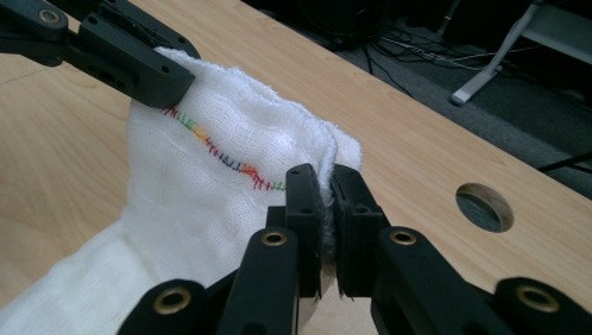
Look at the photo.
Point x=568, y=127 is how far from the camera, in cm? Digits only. 147.5
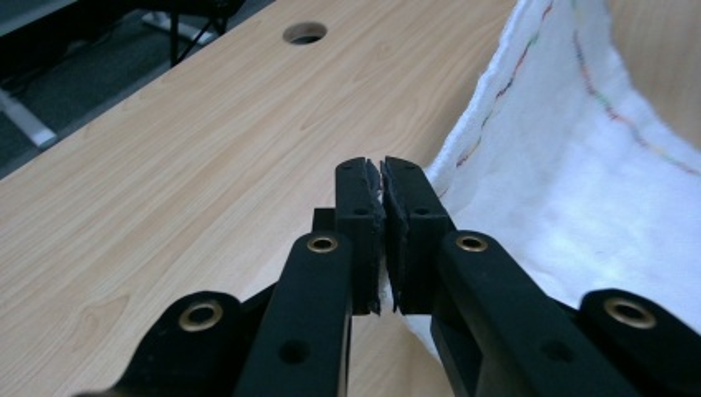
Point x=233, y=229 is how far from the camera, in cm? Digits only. 24.5
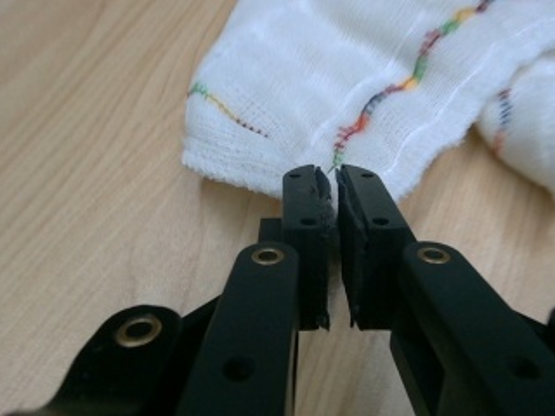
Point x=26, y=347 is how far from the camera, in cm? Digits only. 12.1
